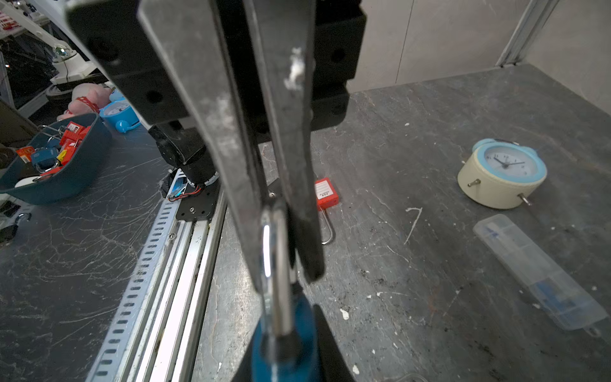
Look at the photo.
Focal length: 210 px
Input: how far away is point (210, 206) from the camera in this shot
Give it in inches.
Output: It's about 15.8 in away.
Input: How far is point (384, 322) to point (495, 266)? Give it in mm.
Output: Looks like 160 mm.
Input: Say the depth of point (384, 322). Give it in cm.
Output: Roughly 26.0 cm from the viewpoint.
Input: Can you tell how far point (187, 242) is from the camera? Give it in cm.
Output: 37.8 cm, roughly.
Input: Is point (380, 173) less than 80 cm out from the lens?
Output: Yes.
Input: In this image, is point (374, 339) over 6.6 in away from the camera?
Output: Yes.
